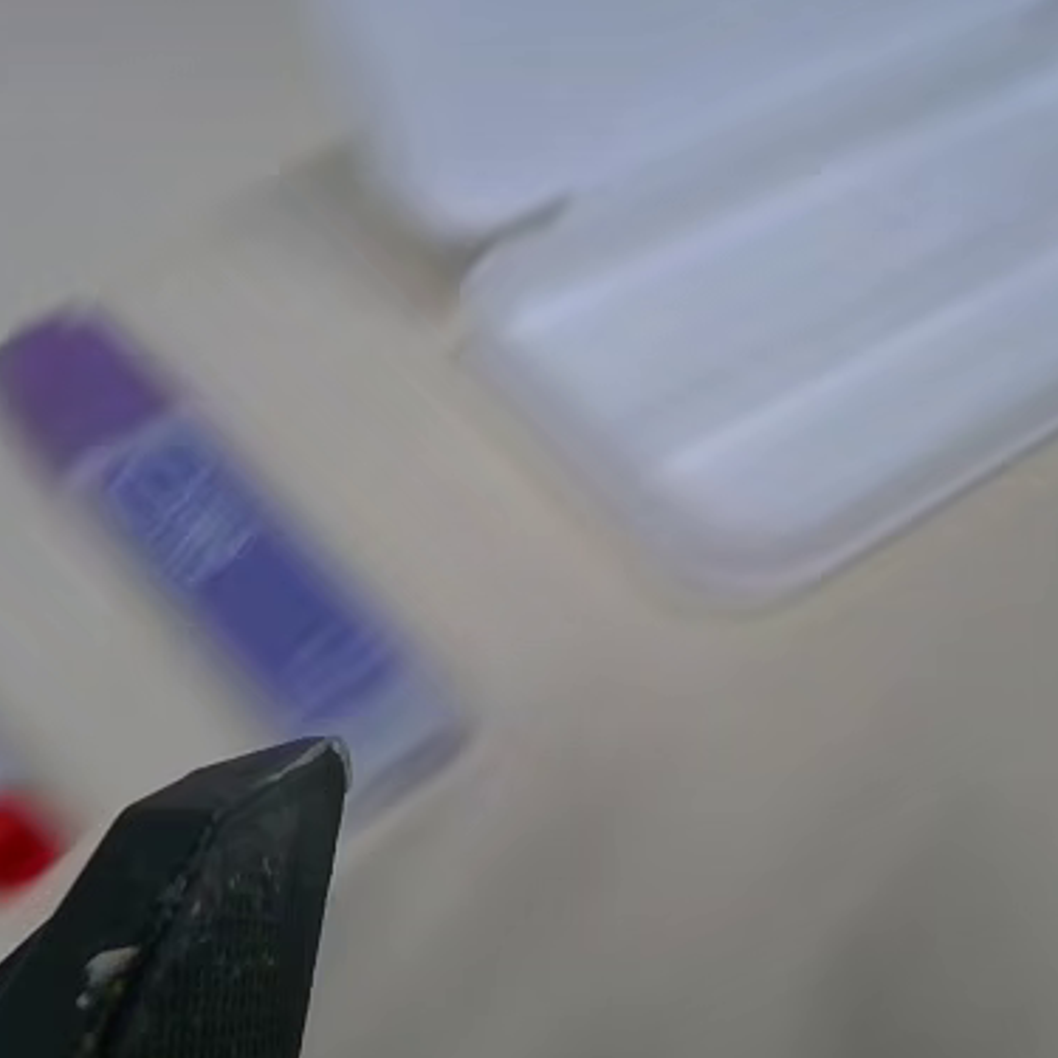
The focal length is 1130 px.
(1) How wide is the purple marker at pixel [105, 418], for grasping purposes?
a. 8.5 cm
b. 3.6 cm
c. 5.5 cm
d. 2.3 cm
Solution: d
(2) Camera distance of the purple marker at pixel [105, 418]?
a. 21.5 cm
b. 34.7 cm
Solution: a
